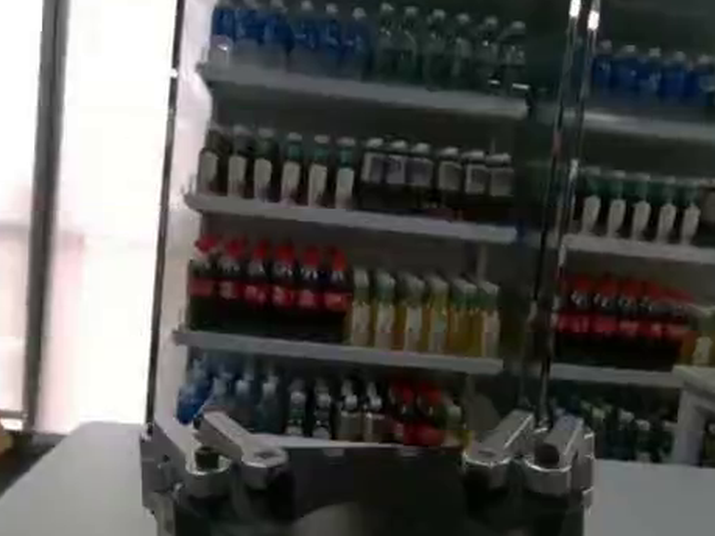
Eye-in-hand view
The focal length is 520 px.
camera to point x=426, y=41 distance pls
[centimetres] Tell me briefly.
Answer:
Point x=426, y=41 lies at roughly 142.0 cm from the camera.
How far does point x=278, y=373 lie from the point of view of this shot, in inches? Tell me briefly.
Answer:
The estimated depth of point x=278, y=373 from the camera is 59.5 in.
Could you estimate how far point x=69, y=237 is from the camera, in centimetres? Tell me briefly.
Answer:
Seen from the camera, point x=69, y=237 lies at a depth of 189.2 cm.
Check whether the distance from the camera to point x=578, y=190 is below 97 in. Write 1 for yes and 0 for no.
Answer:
1
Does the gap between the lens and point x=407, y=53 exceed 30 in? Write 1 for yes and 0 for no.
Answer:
1
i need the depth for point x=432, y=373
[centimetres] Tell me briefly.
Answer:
The distance from the camera to point x=432, y=373 is 155.6 cm.
